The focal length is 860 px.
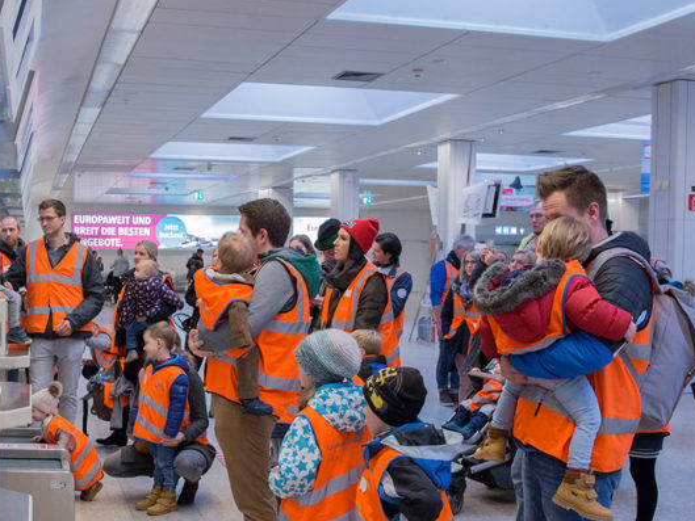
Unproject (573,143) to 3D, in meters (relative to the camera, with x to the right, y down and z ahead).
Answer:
(4.06, -2.09, 16.34)

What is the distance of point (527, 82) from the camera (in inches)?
412

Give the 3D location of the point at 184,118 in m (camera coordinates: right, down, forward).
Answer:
(-2.49, -2.16, 13.14)

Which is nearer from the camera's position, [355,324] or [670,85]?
[355,324]

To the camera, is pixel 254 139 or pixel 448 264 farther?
pixel 254 139

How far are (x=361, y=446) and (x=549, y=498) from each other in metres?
0.62

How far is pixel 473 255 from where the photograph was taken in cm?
887

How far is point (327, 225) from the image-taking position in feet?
22.7

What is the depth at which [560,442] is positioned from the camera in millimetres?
2778

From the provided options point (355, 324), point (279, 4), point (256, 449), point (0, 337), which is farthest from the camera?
point (279, 4)

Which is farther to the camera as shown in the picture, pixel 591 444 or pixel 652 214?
pixel 652 214

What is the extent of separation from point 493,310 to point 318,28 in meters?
5.81

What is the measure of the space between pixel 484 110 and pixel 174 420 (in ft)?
27.8

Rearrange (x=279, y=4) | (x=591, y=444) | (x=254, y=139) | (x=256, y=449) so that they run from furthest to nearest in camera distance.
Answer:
1. (x=254, y=139)
2. (x=279, y=4)
3. (x=256, y=449)
4. (x=591, y=444)

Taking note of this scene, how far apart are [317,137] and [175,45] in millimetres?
6504

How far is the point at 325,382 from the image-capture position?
2.85 metres

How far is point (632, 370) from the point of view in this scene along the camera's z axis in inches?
119

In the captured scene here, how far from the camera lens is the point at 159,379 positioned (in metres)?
5.27

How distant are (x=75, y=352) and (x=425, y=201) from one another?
2328 cm

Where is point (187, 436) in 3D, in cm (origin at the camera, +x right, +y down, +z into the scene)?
(-99, 109, 521)

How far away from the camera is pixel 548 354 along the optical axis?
2772mm

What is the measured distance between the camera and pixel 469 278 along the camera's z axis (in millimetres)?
8814

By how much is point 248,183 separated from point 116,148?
6.70 metres
